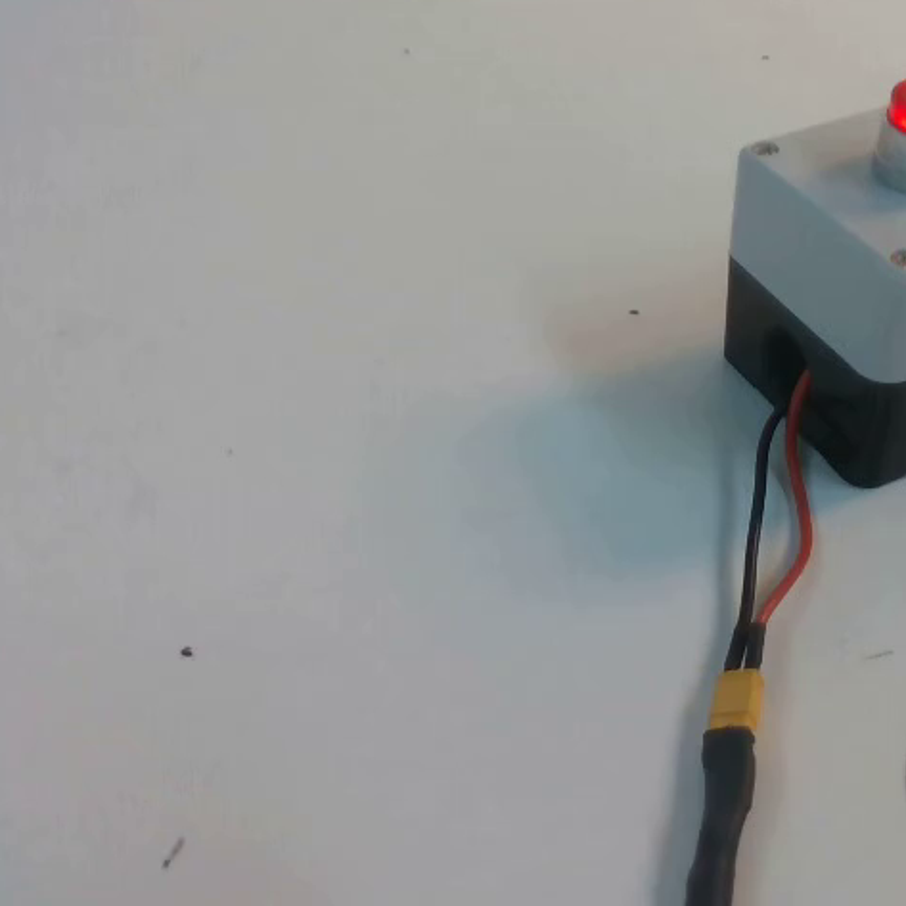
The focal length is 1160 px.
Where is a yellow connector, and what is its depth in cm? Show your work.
Position in the image: (736, 707)
Endpoints: (714, 698), (762, 700)
Size in pixels = sqrt((762 - 714)^2 + (700 - 698)^2) = 48 px
Actual size: about 1.0 cm
Depth = focal length * actual size / size in pixels = 1160 * 1.0 / 48 = 24.2 cm
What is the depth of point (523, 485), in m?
0.312
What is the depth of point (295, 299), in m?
0.381
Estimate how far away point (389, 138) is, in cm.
46.0
